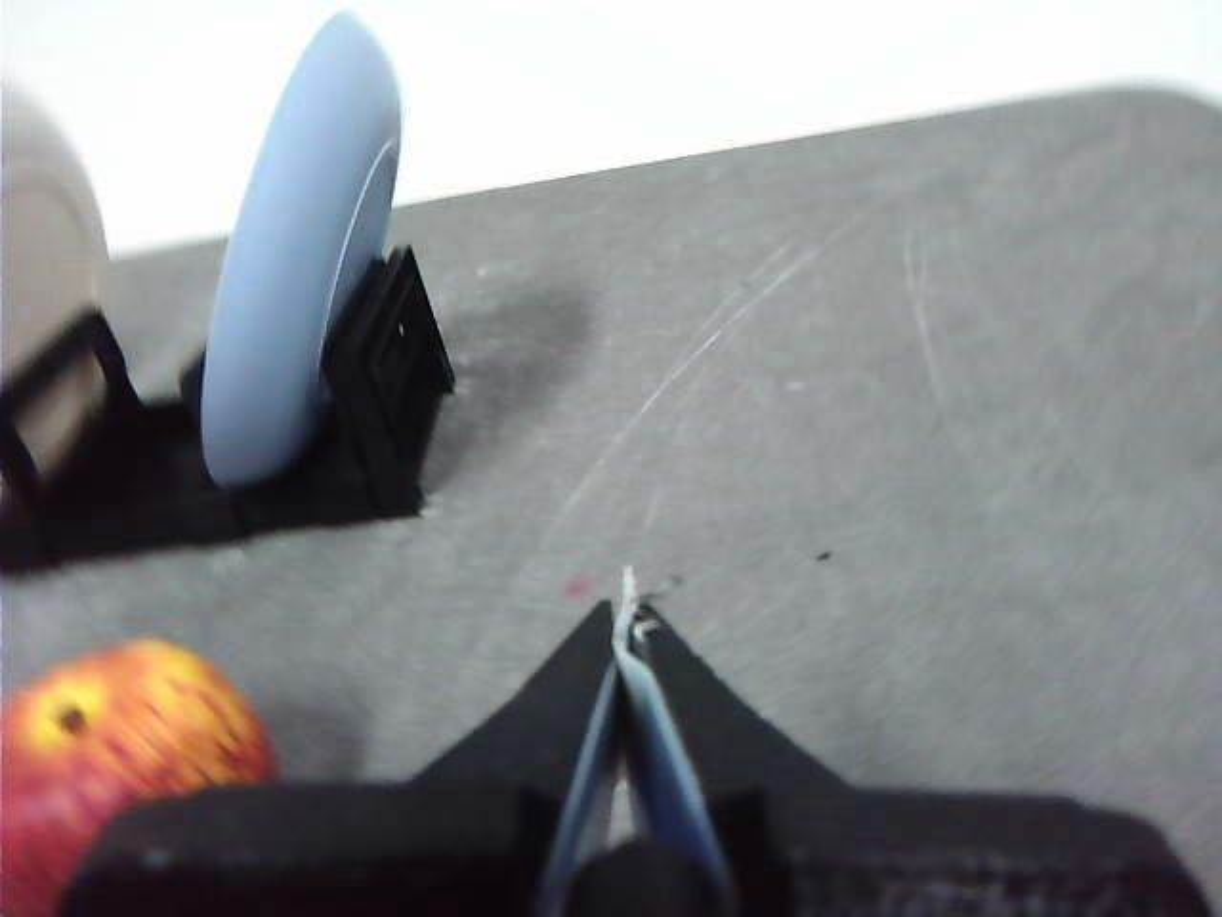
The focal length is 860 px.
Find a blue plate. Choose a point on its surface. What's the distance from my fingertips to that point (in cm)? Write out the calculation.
Where the fingertips would meet: pixel (625, 621), depth ≈ 13.4 cm
Blue plate: pixel (308, 237), depth ≈ 28.7 cm
Forward = object depth − fingertip depth = 28.7 − 13.4 = 15.3 cm
Right of the fingertips ≈ -10.5 cm
Down from the fingertips ≈ -9.8 cm
Straight-line distance = √(forward² + right² + down²) = √(15.3² + (-10.5)² + (-9.8)²) = 21.0 cm
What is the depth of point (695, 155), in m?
0.737
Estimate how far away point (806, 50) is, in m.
0.691
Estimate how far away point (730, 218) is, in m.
0.597
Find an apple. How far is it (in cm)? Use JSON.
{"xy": [134, 721], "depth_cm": 22.0}
